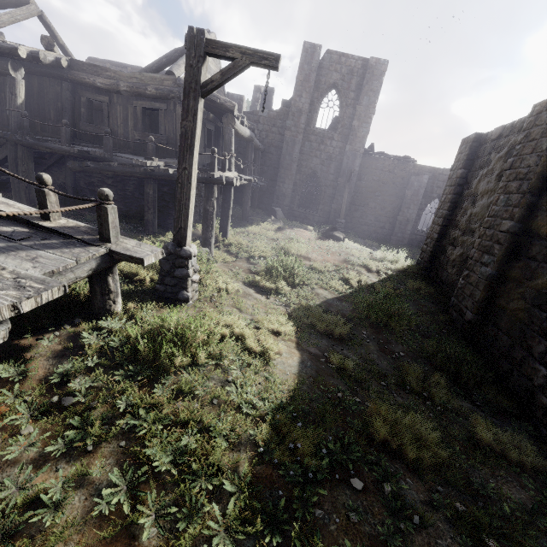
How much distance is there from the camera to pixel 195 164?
5.06 m

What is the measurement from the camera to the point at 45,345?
3.78m

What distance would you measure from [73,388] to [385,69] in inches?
951

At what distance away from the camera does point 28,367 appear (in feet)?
11.2

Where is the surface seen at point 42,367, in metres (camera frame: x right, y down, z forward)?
(-2.90, 1.17, 3.43)

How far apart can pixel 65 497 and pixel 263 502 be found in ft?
5.38

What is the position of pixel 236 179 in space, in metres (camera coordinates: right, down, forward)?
(-1.50, -3.78, 11.04)

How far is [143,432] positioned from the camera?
2773 mm

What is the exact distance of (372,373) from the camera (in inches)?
205

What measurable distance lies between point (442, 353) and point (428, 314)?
254cm

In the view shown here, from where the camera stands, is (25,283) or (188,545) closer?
(188,545)

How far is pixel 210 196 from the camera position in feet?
30.8

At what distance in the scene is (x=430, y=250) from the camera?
12.1 m

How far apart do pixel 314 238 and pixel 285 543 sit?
1369cm

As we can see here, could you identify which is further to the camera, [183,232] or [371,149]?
[371,149]

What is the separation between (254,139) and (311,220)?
29.3ft

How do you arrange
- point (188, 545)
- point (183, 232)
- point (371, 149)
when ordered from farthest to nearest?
point (371, 149)
point (183, 232)
point (188, 545)

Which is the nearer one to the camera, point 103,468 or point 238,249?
point 103,468

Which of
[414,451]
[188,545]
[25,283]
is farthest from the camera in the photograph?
[414,451]

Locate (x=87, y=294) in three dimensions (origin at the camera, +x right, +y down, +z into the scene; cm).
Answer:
(-352, 40, 518)

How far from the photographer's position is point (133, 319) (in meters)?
4.61

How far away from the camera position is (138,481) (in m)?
2.40

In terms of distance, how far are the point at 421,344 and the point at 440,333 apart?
1114mm
